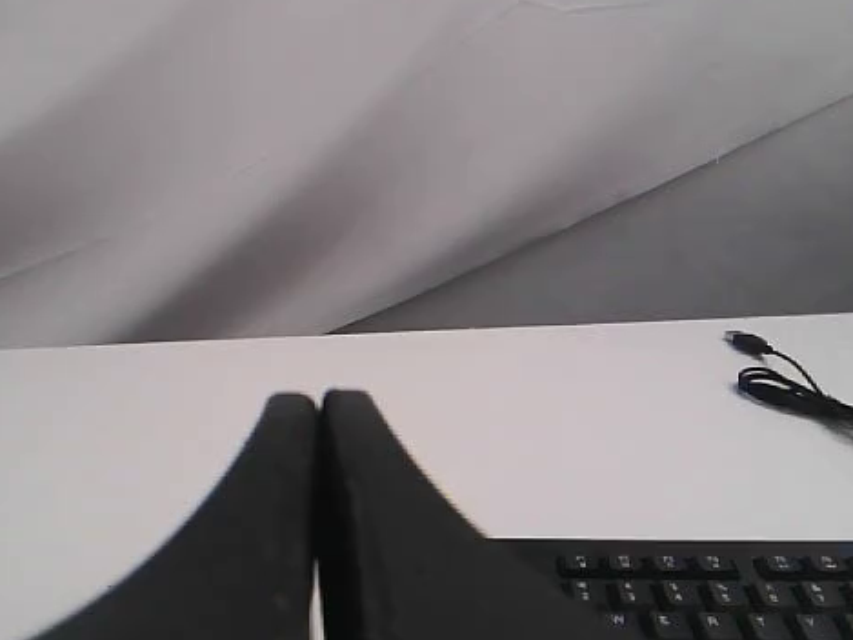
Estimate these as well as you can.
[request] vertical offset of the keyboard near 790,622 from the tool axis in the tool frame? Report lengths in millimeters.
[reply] The gripper should go 137 millimeters down.
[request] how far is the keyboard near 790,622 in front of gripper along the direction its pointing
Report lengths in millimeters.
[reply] Around 126 millimeters to go.
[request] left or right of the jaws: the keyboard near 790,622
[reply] Right.
